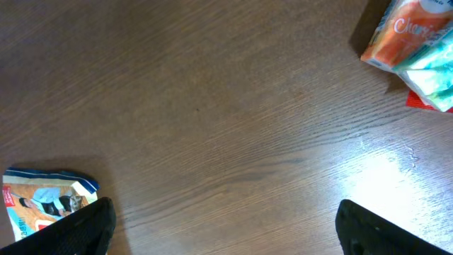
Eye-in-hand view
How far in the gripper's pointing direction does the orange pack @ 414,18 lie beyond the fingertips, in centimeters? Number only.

15.2

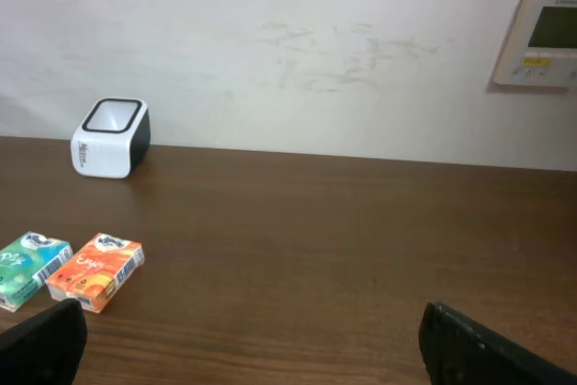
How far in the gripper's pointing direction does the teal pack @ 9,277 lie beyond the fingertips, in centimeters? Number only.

16.9

